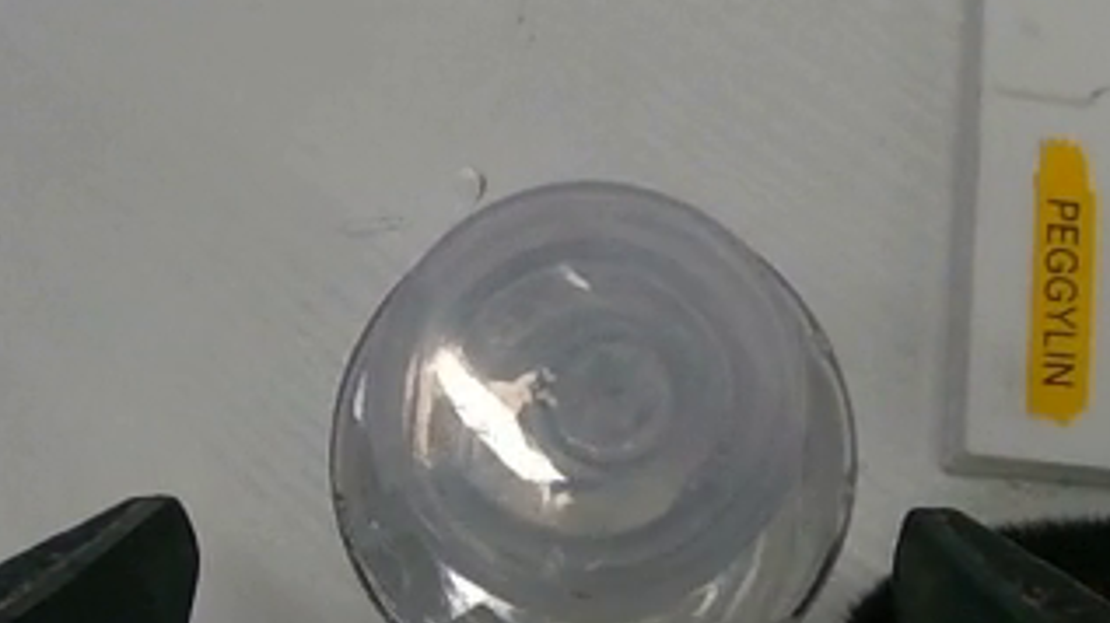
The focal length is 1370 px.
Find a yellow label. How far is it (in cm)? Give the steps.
Position in the image: (1062, 337)
Endpoints: (1056, 418), (1071, 141)
Span in pixels = √((1071 − 1056)² + (418 − 141)²) = 277 px
True span ≈ 4.0 cm
Depth = focal length × true span ÷ span in pixels = 1370 × 4.0 ÷ 277 = 19.8 cm
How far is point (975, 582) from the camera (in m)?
0.122
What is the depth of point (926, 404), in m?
0.196
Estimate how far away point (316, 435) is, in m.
0.195
